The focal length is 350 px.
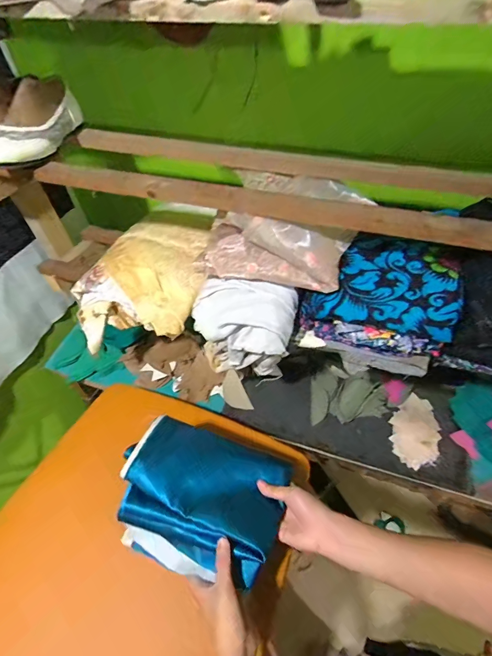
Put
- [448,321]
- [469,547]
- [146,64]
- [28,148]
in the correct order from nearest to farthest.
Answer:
[469,547] → [448,321] → [28,148] → [146,64]

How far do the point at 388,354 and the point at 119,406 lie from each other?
557 millimetres

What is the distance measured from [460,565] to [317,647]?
979 mm

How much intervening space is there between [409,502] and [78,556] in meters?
1.062

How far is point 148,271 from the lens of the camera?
66.3 cm

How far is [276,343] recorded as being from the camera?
568 mm

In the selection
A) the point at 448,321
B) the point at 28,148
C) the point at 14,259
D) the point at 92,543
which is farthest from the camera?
the point at 14,259

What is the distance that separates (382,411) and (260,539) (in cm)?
45.7

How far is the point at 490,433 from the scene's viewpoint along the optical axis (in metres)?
0.759

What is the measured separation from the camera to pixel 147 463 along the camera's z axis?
18.40 inches

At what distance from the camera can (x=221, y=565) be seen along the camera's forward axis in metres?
0.411

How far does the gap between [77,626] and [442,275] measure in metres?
0.799

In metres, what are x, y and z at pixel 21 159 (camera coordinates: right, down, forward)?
(-0.369, -0.277, 0.571)

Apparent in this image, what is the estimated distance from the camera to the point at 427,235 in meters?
0.463

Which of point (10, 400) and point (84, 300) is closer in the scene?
point (84, 300)

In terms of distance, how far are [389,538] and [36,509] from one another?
57.6cm

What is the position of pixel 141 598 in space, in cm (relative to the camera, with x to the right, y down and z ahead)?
(-19.2, 49.8, 63.9)

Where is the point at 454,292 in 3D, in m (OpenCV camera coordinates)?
(0.300, -0.052, 0.500)

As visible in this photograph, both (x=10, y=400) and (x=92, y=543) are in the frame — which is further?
(x=10, y=400)

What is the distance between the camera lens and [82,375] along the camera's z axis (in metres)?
0.933

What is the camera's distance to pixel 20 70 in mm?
759

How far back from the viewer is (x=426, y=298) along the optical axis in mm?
502
